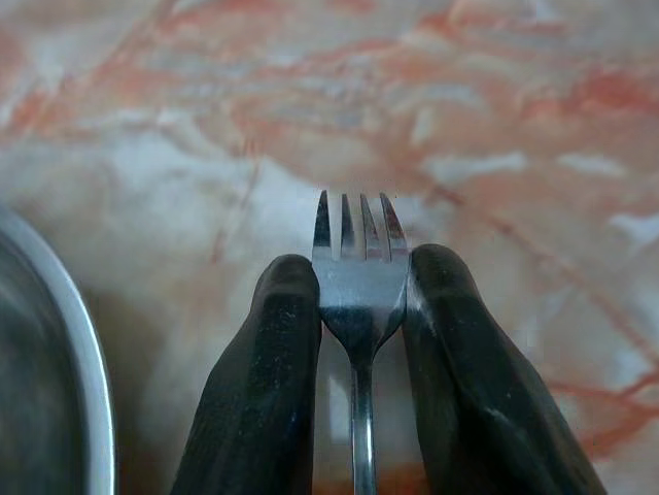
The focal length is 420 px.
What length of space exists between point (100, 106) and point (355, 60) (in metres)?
0.115

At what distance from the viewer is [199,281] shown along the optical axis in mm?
134

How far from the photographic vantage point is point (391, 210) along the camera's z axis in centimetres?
13.1

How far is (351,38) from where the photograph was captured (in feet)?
0.658

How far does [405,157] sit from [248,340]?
112 mm

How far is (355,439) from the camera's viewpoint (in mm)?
89

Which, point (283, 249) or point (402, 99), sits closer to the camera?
point (283, 249)

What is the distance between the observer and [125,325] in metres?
0.126

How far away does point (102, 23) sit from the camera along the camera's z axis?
21.5 centimetres

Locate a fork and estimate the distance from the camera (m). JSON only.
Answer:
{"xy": [358, 278], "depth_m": 0.099}

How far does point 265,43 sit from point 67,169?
106mm

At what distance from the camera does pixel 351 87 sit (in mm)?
182

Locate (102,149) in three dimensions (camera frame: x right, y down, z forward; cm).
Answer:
(-9.3, -3.9, 16.7)

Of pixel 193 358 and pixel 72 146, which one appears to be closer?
pixel 193 358

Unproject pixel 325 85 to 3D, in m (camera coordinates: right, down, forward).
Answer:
(-0.004, -0.071, 0.183)

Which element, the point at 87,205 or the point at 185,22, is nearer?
the point at 87,205

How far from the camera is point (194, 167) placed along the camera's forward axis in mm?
160
